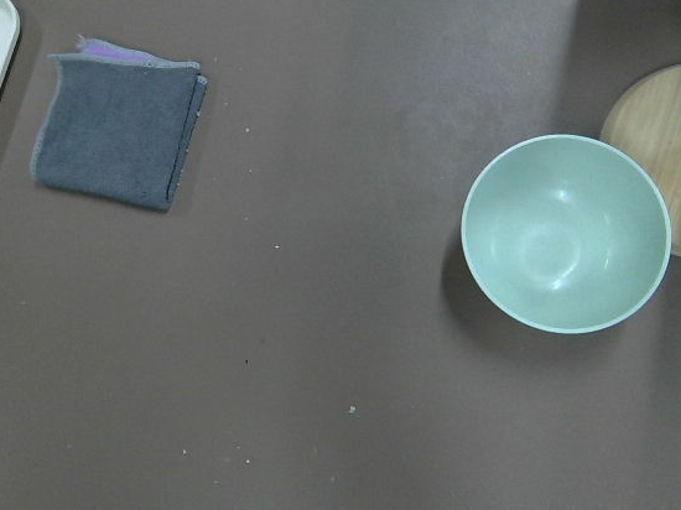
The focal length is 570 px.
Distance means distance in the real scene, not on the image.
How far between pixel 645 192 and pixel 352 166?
0.694 ft

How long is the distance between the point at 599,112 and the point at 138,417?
1.416 feet

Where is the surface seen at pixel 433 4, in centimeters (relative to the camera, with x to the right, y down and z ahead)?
(7.7, -20.7, 47.4)

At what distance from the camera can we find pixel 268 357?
44.3cm

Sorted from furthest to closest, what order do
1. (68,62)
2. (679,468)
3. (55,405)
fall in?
(68,62) → (55,405) → (679,468)

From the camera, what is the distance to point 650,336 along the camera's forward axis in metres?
0.416

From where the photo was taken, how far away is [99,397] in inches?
17.79

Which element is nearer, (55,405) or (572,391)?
(572,391)

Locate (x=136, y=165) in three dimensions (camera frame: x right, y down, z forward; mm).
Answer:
(-166, -73, 469)

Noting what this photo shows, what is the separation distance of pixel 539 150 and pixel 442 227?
91 millimetres

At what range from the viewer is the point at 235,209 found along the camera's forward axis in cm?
46.4

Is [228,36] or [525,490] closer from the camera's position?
[525,490]

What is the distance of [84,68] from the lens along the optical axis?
487 millimetres

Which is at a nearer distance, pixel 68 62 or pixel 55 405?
pixel 55 405

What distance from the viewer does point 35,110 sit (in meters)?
0.498

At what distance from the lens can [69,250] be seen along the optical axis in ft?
1.556

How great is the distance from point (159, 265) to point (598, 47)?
1.285 ft

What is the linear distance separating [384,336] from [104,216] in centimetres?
25.1

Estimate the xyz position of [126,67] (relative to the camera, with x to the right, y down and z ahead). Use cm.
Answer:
(-18.0, -15.8, 48.4)

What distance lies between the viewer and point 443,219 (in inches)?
17.52

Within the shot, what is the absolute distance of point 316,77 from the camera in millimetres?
475

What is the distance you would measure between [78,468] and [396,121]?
37.1cm

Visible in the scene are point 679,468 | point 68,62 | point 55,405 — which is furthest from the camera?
point 68,62
